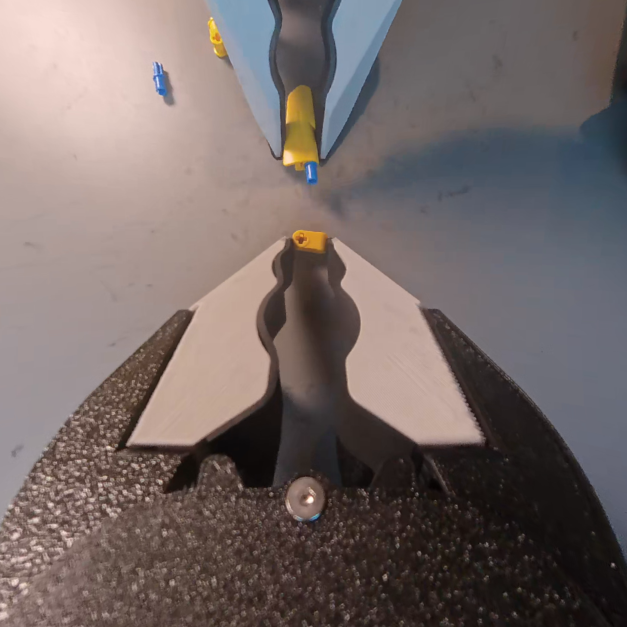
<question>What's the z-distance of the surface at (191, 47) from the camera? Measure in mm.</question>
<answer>158 millimetres</answer>
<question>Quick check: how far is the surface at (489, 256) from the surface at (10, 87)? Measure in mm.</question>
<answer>239 millimetres</answer>
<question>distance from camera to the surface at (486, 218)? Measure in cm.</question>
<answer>15.3 centimetres</answer>
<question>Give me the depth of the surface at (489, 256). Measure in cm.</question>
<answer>15.2 centimetres</answer>
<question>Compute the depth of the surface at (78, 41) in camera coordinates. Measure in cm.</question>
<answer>15.8 centimetres</answer>
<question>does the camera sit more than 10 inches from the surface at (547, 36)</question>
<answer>no</answer>
